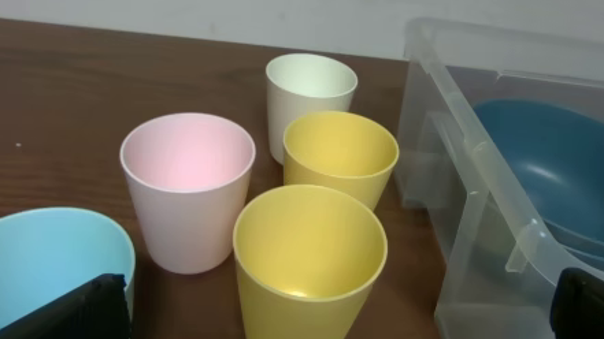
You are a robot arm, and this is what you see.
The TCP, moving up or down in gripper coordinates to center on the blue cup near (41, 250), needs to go 6.8 centimeters down.
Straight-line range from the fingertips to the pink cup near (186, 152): 22.2 centimeters.
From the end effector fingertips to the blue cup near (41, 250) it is 17.9 centimeters.
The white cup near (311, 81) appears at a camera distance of 39.0 centimeters.
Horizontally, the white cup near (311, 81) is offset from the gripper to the left.
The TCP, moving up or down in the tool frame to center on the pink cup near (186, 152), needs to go 6.6 centimeters down.
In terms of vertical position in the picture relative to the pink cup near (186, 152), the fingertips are further down.
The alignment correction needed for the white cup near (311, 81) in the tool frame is 1.8 centimeters left and 5.5 centimeters down.
